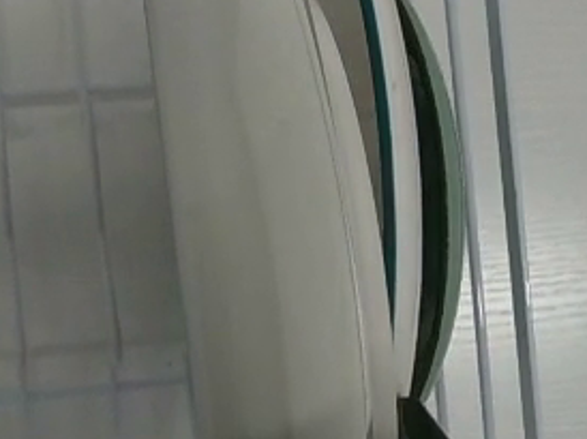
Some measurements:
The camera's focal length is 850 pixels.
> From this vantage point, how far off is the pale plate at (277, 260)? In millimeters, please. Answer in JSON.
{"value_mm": 82}
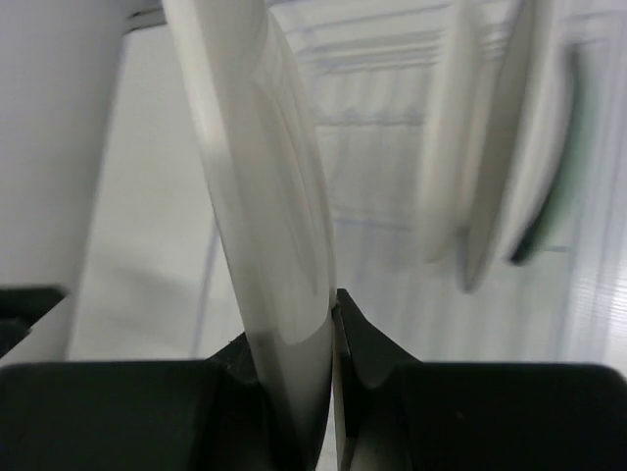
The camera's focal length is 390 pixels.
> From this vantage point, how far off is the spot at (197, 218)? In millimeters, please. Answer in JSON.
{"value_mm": 541}
